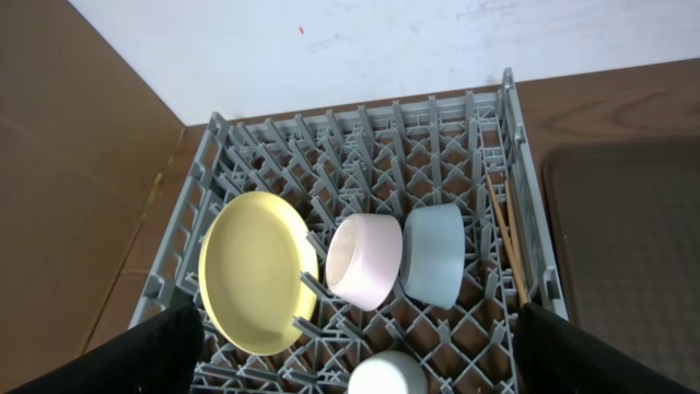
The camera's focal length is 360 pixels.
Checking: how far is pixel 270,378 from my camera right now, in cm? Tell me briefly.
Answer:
It's roughly 43.4cm from the lens.
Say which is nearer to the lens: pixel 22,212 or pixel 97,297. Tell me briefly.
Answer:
pixel 22,212
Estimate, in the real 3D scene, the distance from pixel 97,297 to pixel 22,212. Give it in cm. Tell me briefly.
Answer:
17.5cm or so.
